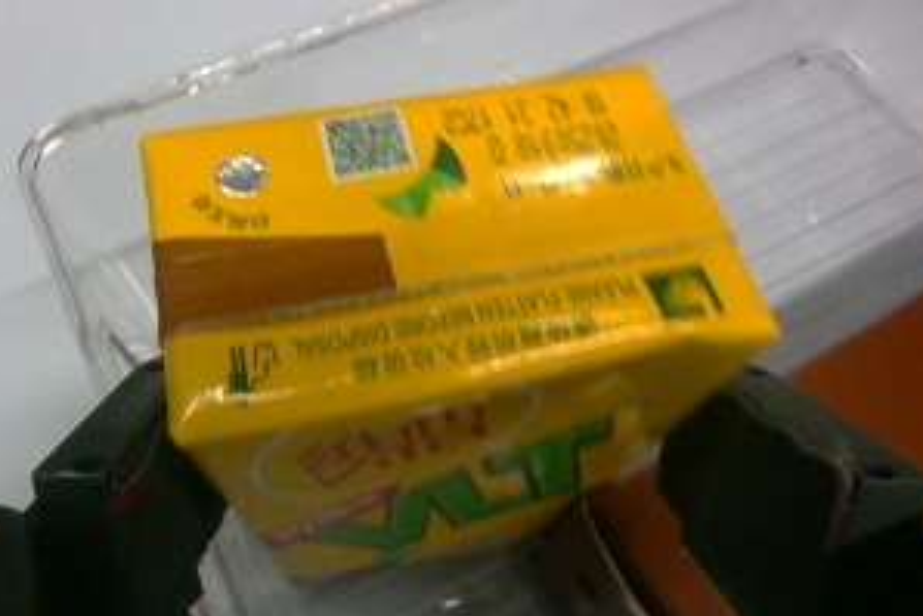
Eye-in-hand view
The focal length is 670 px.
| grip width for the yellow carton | 5.8 centimetres |
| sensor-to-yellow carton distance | 6.9 centimetres |
